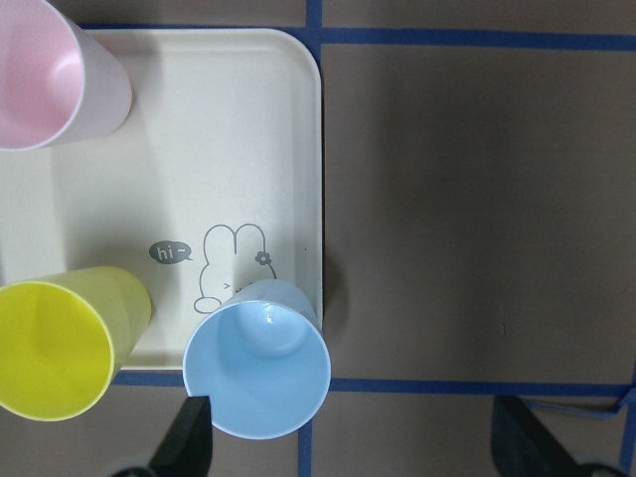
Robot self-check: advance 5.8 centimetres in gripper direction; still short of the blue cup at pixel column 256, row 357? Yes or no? yes
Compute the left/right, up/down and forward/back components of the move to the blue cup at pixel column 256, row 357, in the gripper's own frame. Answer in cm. Shift 5.6 centimetres to the left, 3.7 centimetres down and 14.4 centimetres forward.
